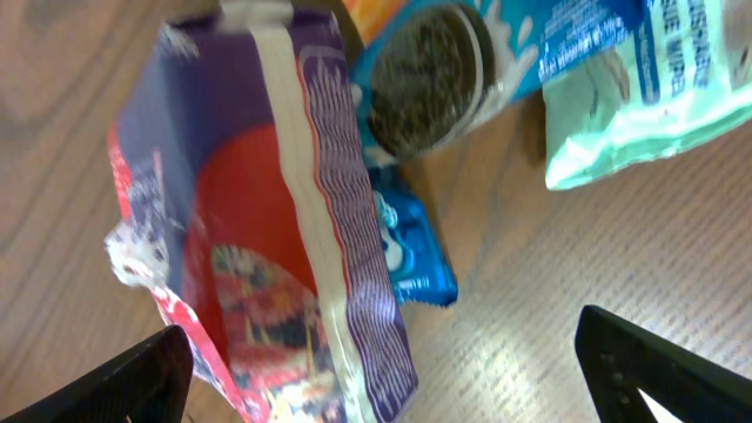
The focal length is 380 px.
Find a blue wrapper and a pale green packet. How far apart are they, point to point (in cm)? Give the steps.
Blue wrapper: pixel (424, 282), depth ~ 17.1 cm
Pale green packet: pixel (656, 95), depth ~ 11.7 cm
Difference in the image plane ~ 9.3 cm
Depth difference = 17.1 - 11.7 = 5.4 cm
Distance = sqrt(difference in the image plane**2 + depth difference**2) = sqrt(9.3**2 + 5.4**2) = 10.8 cm
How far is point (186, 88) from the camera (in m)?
0.10
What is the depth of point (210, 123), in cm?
9.5
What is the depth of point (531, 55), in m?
0.11
